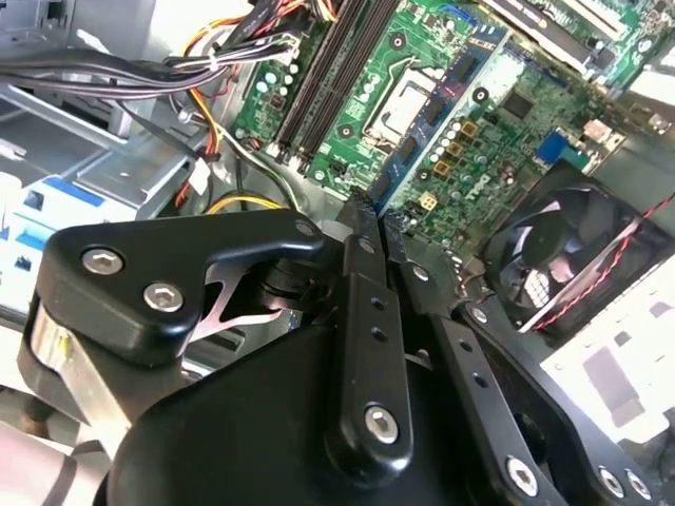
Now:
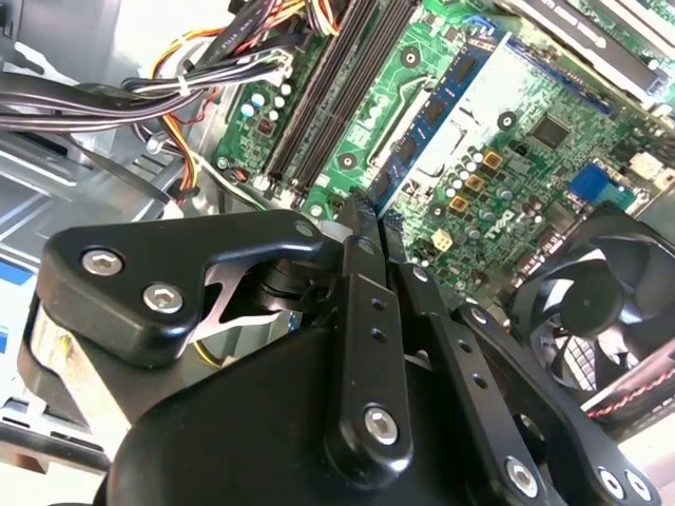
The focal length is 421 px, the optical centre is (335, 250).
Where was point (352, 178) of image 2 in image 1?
[350, 146]
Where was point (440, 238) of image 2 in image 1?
[426, 199]
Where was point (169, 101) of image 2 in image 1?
[200, 75]
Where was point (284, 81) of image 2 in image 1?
[292, 62]
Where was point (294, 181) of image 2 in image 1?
[301, 149]
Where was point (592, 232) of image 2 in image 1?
[550, 185]
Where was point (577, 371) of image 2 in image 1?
[535, 298]
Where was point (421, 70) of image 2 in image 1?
[406, 52]
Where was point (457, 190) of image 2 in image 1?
[439, 155]
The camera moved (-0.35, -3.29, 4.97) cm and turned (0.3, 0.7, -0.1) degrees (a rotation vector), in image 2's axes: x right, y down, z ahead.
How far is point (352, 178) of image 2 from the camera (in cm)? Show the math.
Same point in image 1: (350, 146)
Lens distortion: small
With the camera's turn undone = (350, 146) rotated by (-0.3, -0.7, 0.1) degrees = (345, 148)
Parallax in y = 148 − 178 = -30 px
Pixels from centre = 148 − 250 = -102 px
Depth = (focal length × move down − pixels from centre × move ahead) ÷ parallax = (421 × (-3.29) − (-102) × 4.97) ÷ (-30) = (-1385.09 − (-506.94)) ÷ (-30) = -878.15 ÷ (-30) = 29.3 cm
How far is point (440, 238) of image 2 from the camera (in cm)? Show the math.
Same point in image 1: (426, 199)
Lens distortion: small
With the camera's turn undone = (426, 199) rotated by (-0.3, -0.7, 0.1) degrees = (421, 202)
Parallax in y = 202 − 238 = -36 px
Pixels from centre = 202 − 250 = -48 px
Depth = (focal length × move down − pixels from centre × move ahead) ÷ parallax = (421 × (-3.29) − (-48) × 4.97) ÷ (-36) = (-1385.09 − (-238.56)) ÷ (-36) = -1146.53 ÷ (-36) = 31.8 cm
